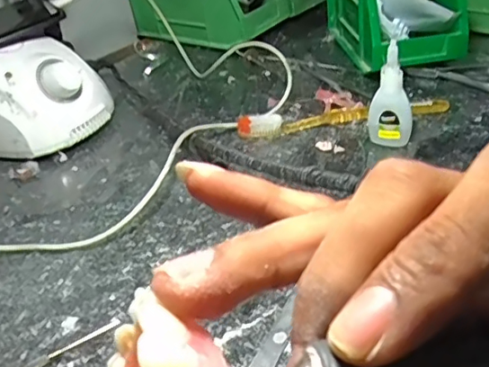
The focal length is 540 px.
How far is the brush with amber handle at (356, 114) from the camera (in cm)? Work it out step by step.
Edge pixels: (236, 127), (447, 110)
True size: about 18.7 cm
Size in the image = sqrt((447 - 236)^2 + (127 - 110)^2) = 212 px
Distance = focal length * true size / size in the image = 540 * 18.7 / 212 = 47.6 cm
